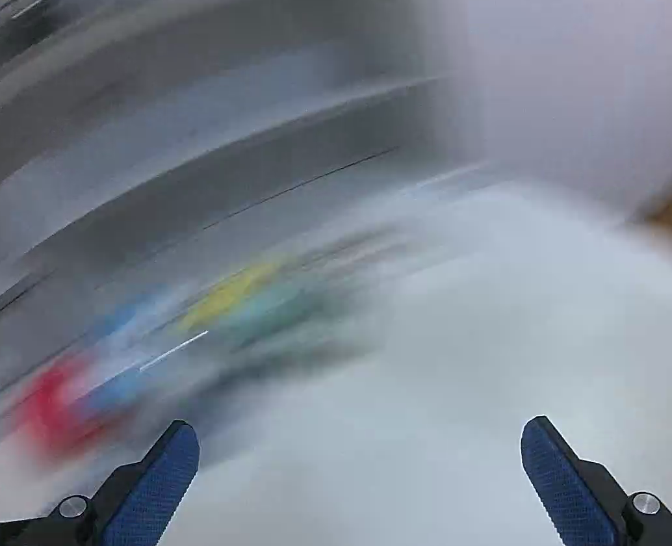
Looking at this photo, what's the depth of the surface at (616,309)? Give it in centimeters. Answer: approx. 25.4 cm
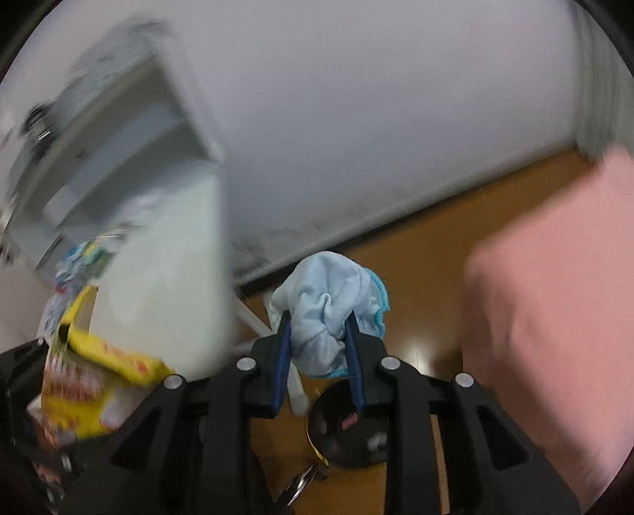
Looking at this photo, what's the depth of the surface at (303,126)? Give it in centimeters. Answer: approx. 61.1 cm
